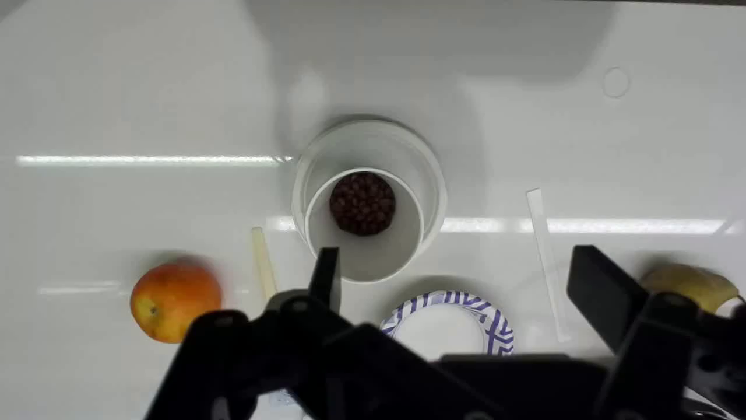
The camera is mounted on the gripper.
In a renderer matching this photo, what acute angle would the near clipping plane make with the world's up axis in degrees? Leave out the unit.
78
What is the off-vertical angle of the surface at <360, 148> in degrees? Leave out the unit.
31
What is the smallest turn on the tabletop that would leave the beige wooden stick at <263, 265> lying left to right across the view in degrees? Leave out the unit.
79
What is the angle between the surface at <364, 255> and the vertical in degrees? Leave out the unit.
32
